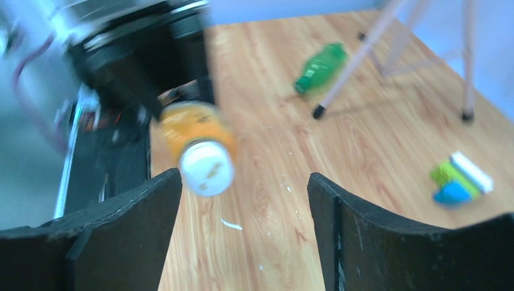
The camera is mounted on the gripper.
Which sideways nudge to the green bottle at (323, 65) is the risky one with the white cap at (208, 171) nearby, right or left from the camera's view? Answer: left
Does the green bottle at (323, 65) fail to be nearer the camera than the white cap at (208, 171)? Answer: yes
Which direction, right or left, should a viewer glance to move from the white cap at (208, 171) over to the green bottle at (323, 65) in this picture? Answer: right
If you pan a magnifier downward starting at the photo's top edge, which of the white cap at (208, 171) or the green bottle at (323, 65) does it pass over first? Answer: the green bottle
